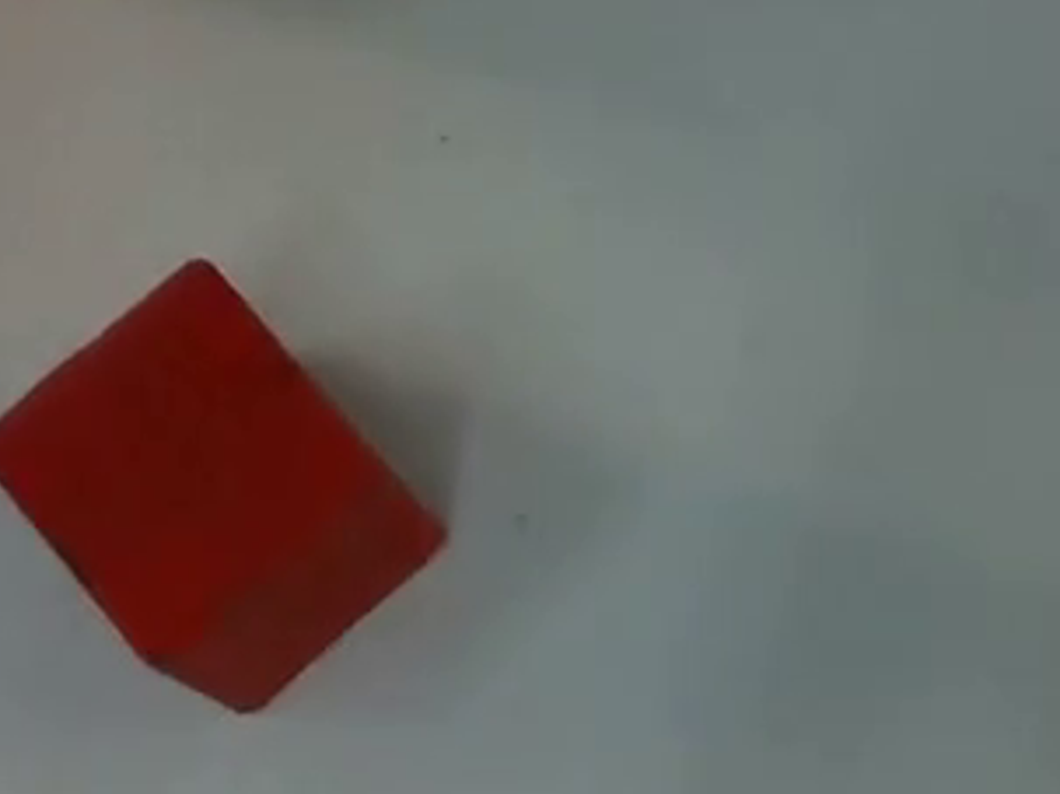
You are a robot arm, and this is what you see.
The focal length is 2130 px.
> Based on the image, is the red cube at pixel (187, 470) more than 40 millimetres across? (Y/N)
Y
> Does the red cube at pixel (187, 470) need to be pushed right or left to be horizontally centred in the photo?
Right
